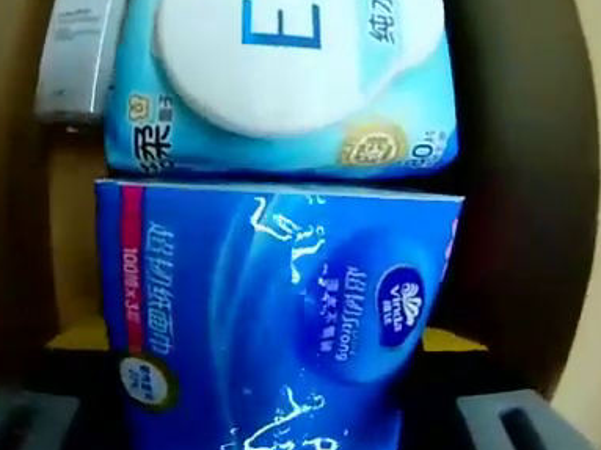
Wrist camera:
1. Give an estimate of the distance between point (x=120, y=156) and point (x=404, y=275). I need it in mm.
74mm
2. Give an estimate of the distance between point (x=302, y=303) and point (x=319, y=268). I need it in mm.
8mm
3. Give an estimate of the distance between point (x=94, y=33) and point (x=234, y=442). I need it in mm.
128mm
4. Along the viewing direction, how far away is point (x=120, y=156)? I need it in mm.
68mm
